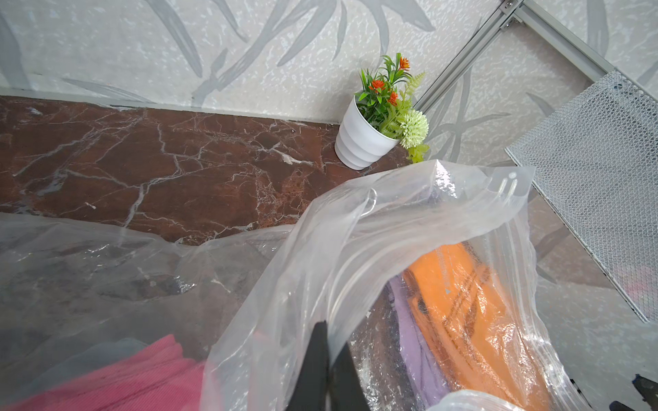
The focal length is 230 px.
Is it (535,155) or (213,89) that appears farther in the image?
(535,155)

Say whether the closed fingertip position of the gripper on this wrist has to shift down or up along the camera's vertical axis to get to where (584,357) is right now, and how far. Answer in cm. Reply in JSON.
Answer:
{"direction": "down", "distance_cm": 26.3}

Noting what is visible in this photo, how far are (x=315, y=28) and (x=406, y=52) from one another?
24.4 centimetres

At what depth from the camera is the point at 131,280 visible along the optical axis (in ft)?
0.801

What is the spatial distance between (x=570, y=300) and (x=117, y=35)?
934mm

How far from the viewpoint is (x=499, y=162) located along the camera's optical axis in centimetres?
58.4

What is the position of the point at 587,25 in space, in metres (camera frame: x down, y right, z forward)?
(-0.322, 0.498, 0.440)

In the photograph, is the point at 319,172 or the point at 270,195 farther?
the point at 319,172

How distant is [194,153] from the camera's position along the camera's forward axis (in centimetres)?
35.3

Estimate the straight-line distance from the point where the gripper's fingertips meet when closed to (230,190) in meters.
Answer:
0.305

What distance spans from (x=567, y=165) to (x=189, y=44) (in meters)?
0.734

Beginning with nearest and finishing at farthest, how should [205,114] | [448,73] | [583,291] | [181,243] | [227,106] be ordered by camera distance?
1. [181,243]
2. [205,114]
3. [227,106]
4. [583,291]
5. [448,73]

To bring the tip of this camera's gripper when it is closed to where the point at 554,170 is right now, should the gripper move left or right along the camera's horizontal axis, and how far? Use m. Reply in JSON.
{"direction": "right", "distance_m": 0.486}

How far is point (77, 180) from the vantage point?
26.6 cm

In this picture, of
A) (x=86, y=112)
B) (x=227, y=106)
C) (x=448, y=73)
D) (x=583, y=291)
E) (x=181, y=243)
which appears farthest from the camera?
(x=448, y=73)

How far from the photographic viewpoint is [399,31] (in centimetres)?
47.7

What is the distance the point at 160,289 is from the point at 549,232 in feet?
2.442

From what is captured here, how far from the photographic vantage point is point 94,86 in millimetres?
331

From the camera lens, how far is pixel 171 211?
29.8cm

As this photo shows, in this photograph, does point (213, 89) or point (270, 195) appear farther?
point (213, 89)

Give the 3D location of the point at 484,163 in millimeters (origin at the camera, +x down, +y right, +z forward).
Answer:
(-102, 417, 611)

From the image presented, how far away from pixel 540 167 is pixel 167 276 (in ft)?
2.336

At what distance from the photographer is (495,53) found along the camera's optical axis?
56.4 centimetres

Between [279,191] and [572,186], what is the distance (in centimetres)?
60.5

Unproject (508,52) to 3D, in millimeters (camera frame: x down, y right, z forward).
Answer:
(-337, 428, 544)

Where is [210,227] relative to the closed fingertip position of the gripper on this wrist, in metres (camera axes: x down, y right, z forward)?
(-0.021, -0.158, 0.216)

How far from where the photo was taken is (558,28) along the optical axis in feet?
1.496
